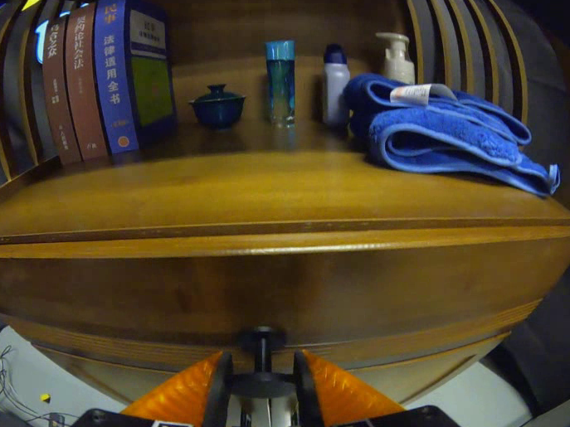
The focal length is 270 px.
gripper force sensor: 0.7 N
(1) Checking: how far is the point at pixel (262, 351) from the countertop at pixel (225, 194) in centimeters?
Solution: approximately 9.1cm
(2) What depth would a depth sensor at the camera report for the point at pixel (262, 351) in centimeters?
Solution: approximately 11.3cm
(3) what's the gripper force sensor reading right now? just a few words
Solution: 0.7 N
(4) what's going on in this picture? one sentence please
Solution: a gripper with orange fingers is in front of a wooden cabinet that has books, a lidded cup, some bottles and a towel on top.
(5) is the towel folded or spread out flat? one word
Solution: folded
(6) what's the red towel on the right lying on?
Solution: the towel is actually blue, and it's lying on the wooden surface.
